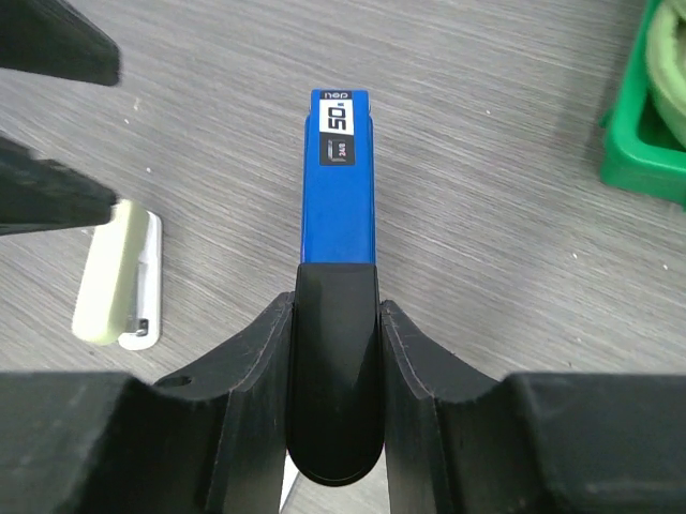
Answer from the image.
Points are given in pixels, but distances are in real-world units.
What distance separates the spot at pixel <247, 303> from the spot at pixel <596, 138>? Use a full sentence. The direct distance between the spot at pixel <247, 303> and the spot at pixel <596, 138> works out to 10.6 in.
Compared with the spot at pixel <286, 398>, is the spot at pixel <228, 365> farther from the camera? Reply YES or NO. NO
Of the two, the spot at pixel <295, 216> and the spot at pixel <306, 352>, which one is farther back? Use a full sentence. Ranking the spot at pixel <295, 216> and the spot at pixel <306, 352> by depth, the farther comes out as the spot at pixel <295, 216>.
